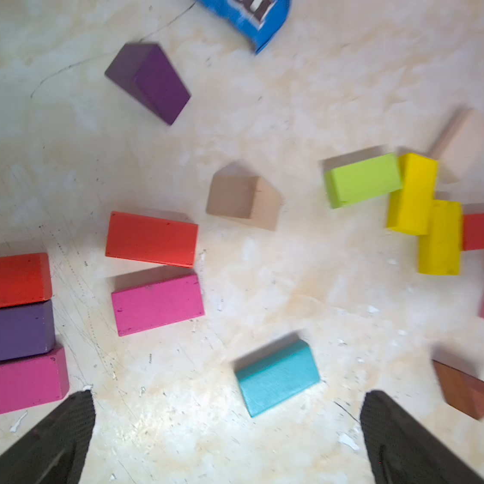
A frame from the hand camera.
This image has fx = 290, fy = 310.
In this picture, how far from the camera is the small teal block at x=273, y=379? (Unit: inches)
~8.5 inches
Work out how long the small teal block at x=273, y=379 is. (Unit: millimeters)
~60 millimeters
